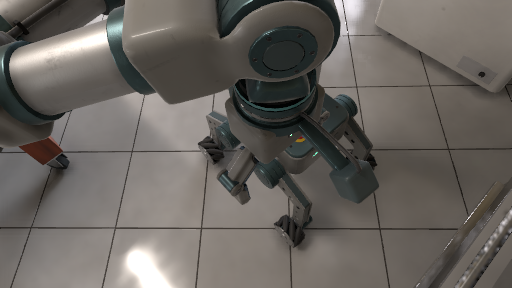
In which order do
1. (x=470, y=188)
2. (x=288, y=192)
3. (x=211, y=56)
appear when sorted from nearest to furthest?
(x=211, y=56)
(x=288, y=192)
(x=470, y=188)

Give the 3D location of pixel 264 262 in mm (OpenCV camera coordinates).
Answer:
(30, 415, 1207)

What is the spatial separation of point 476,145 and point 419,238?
48.5 centimetres

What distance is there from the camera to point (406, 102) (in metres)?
1.51

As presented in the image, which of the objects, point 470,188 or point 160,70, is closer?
point 160,70

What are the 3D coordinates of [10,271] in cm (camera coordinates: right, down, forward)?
(-87.7, 45.6, 123.0)

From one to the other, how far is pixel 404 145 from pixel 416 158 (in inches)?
2.75

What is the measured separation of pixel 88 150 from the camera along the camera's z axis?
1465 mm

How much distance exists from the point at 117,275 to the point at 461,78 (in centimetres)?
165.0

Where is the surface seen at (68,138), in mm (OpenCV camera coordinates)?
(-817, -24, 1499)

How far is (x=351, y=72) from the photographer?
161.1 centimetres

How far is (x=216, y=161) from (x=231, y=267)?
0.40m

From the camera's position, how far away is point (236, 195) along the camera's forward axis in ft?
1.11

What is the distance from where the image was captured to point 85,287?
1.19m

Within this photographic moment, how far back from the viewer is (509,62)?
1333 mm

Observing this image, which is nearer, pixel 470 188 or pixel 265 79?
pixel 265 79

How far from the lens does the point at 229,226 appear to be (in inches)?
50.22

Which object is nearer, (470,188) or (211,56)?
(211,56)

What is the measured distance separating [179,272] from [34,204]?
65.7 cm

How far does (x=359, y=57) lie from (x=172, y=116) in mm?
926

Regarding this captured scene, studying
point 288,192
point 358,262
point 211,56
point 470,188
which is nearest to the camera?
point 211,56

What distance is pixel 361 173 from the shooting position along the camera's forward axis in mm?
245

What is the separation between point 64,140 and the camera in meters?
1.50
